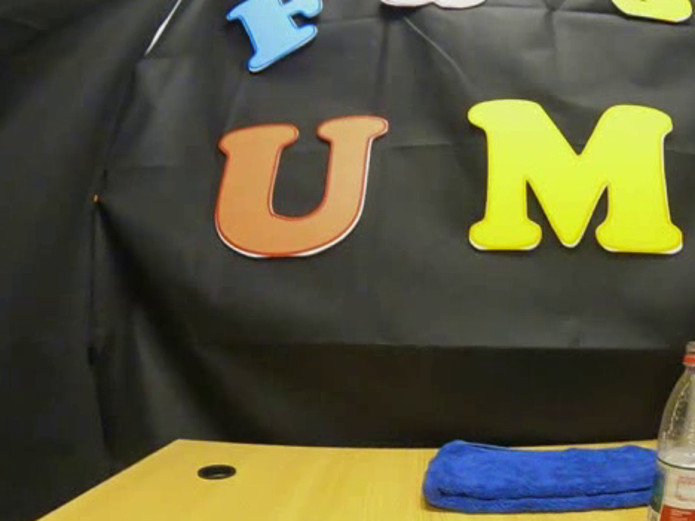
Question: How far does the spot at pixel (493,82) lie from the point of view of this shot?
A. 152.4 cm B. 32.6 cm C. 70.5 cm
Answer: C

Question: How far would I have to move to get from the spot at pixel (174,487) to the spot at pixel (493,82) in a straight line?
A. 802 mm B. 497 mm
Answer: A

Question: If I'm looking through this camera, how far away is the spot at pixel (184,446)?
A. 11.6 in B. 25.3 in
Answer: B

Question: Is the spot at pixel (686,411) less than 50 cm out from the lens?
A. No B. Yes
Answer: B

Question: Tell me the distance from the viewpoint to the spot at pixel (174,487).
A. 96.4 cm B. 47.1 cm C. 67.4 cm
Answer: B

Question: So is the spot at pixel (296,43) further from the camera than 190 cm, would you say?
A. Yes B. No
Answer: B

